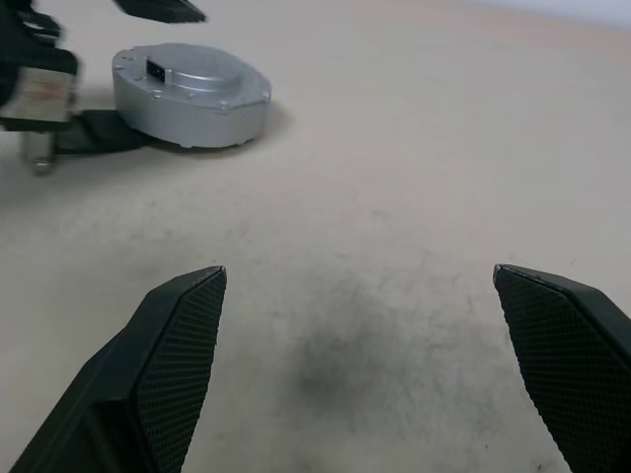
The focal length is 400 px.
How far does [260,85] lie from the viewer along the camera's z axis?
23.5 centimetres

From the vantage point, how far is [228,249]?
178mm

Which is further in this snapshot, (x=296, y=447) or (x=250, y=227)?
(x=250, y=227)

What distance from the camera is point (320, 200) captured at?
0.208 m

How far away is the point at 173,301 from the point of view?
7.5cm

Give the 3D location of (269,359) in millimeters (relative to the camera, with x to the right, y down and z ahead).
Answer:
(-16, 44, 143)

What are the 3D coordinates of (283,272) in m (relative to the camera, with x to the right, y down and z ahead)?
(-0.014, 0.016, 0.172)

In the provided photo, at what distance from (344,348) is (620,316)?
0.308ft

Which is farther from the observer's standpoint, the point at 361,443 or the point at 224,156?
the point at 224,156

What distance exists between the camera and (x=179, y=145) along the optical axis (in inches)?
9.18

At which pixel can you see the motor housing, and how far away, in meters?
(192, 93), 0.209 meters

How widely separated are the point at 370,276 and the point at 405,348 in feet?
0.119

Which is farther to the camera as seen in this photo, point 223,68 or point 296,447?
point 223,68

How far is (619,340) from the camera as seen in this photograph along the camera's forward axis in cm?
6.4

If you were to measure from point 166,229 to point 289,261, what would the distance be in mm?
60

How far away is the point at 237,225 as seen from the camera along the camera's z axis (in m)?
0.190

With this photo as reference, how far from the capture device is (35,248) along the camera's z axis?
0.554 feet

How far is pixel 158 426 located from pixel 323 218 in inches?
5.63
